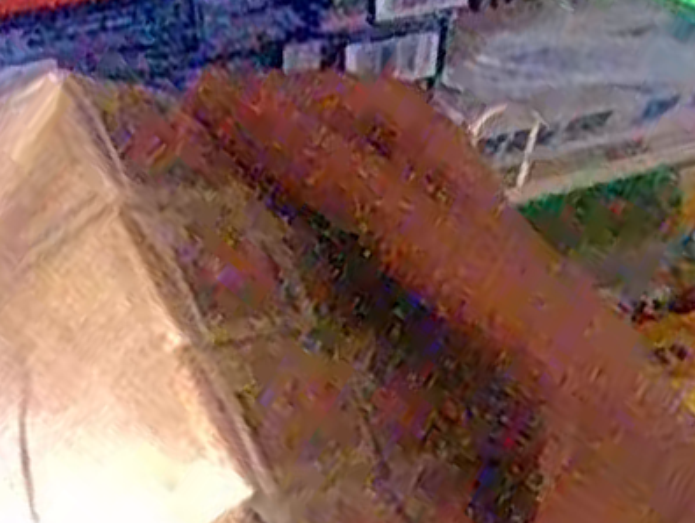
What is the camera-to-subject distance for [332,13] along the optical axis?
1.512 feet

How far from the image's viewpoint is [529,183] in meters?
0.595

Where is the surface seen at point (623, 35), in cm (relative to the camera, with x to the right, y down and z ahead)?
(11.5, -9.4, 54.2)

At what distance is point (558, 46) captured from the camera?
532 millimetres

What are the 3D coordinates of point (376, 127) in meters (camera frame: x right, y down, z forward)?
(0.011, -0.051, 0.493)

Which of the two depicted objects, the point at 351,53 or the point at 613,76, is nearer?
the point at 351,53

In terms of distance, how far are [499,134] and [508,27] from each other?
0.060 metres

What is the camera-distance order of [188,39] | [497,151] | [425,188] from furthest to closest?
[497,151] → [425,188] → [188,39]

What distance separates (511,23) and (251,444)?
1.159 ft

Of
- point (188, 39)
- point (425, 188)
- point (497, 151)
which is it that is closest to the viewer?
point (188, 39)

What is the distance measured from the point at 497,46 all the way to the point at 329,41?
0.085 meters

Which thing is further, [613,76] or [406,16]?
[613,76]

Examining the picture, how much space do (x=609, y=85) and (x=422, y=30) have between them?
0.117m

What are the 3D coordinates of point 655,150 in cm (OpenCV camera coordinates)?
(14.3, -5.2, 60.8)

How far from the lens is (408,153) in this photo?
0.502 meters

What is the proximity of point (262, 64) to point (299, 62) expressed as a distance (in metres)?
0.014

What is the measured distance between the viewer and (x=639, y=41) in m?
0.548

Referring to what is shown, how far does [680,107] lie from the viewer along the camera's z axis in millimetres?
592

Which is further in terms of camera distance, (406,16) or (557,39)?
(557,39)

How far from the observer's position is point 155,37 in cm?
44.5

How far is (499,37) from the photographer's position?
518mm

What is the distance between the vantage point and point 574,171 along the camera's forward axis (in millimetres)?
600

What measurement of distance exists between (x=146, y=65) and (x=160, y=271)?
0.860 feet
